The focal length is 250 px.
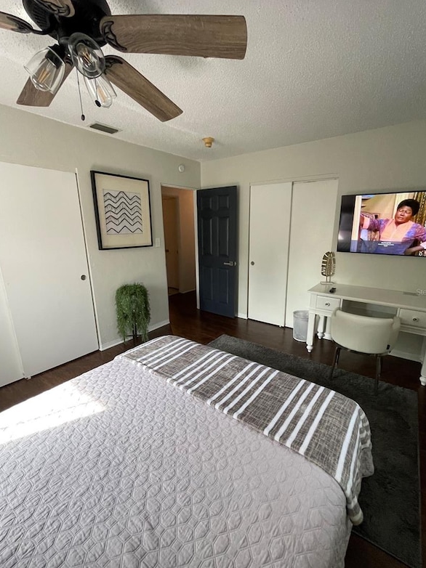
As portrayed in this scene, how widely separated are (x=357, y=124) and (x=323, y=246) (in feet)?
4.23

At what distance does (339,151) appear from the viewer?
284 centimetres

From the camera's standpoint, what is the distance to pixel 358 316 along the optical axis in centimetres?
206

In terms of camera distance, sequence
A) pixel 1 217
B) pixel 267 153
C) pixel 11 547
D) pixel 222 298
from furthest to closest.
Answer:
pixel 222 298 → pixel 267 153 → pixel 1 217 → pixel 11 547

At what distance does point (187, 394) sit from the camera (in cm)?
136

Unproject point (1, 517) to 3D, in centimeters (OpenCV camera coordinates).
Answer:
(-67, 75, 80)

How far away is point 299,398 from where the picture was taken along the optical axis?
1309 millimetres

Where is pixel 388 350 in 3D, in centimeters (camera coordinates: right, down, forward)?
(150, 57, 207)

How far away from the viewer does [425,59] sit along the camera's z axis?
1.49 m

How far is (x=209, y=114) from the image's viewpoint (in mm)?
2264

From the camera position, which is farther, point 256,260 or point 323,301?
point 256,260

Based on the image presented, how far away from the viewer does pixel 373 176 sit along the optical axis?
8.80 ft

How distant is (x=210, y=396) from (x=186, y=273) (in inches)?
169

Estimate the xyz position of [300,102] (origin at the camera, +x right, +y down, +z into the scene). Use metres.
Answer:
(0.71, -1.45, 2.03)

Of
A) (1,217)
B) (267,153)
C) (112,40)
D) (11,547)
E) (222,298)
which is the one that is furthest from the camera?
(222,298)

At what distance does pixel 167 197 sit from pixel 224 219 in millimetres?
1891

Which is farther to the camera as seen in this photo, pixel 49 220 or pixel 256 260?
pixel 256 260

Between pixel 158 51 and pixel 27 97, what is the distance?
0.89 metres

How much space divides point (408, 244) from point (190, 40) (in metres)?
2.60

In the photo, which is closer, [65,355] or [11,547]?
[11,547]

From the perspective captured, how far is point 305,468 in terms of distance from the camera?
0.93 m

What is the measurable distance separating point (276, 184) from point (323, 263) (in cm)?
124

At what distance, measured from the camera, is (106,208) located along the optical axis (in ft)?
9.33
